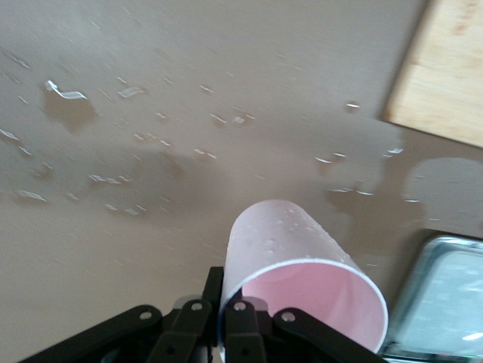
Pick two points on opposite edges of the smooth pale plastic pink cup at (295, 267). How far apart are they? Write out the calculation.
Real size ~ 7.4 cm
Endpoints: (227, 251), (376, 287)
Size in the image = sqrt((376 - 227)**2 + (287 - 251)**2) = 153 px
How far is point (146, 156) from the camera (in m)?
0.292
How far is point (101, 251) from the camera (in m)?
0.325
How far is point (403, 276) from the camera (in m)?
0.365
